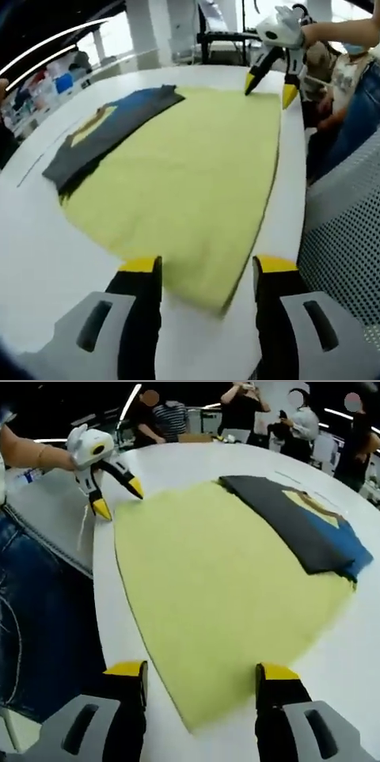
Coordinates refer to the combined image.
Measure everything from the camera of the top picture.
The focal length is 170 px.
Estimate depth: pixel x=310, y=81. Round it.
Its depth is about 36 in.
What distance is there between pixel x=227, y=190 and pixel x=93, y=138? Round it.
Looks like 11 in.
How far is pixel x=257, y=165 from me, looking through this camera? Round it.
Around 7 in.
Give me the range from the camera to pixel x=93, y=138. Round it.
Roughly 11 in.
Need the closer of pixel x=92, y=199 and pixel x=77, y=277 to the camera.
Pixel x=77, y=277 is closer.
